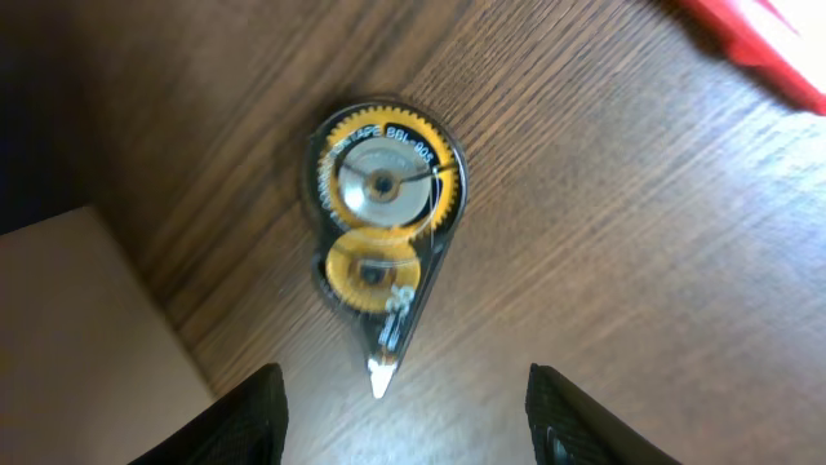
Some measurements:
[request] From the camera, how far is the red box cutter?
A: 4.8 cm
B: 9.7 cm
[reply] B
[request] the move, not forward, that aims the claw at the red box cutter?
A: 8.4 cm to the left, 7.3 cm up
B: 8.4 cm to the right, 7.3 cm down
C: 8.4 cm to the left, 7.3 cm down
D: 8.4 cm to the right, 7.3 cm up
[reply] D
